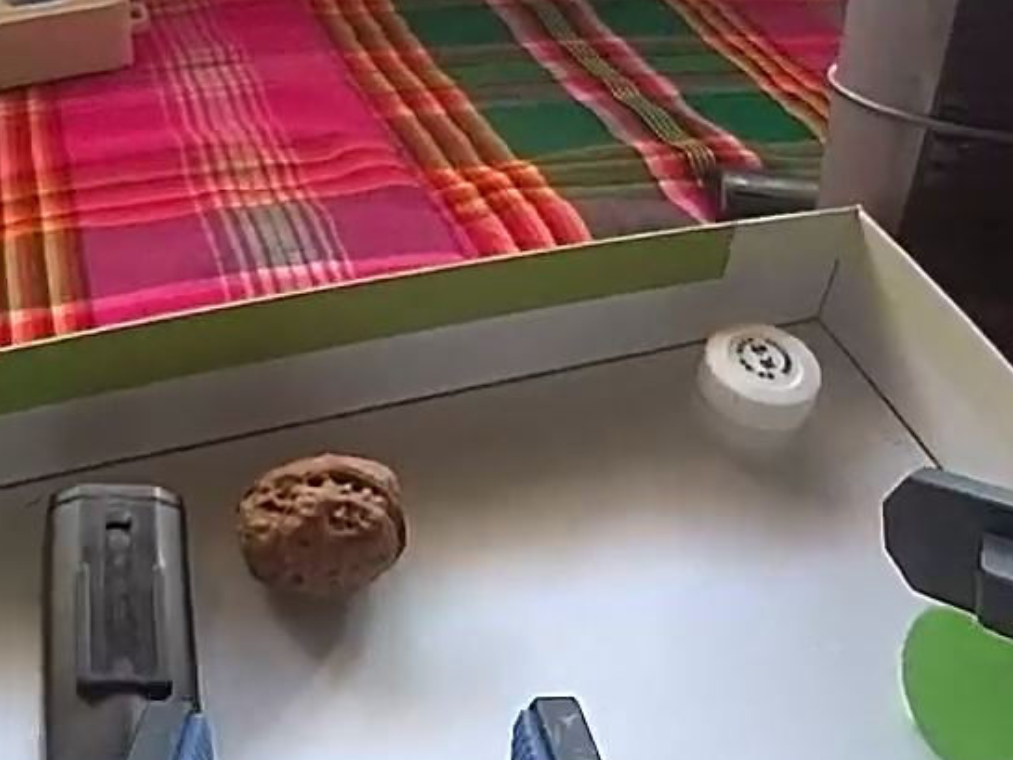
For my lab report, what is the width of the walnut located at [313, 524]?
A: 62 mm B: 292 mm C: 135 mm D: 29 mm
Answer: D
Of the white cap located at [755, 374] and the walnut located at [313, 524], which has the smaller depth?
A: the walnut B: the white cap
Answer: A
